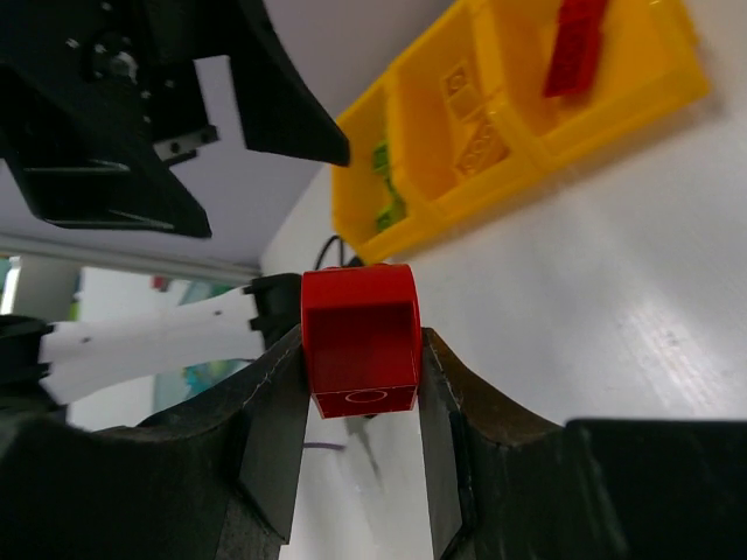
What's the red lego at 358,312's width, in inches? Looks like 1.2 in.
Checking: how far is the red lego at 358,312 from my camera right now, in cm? The red lego at 358,312 sits about 12.4 cm away.
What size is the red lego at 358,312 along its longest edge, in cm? I make the red lego at 358,312 about 4.5 cm.
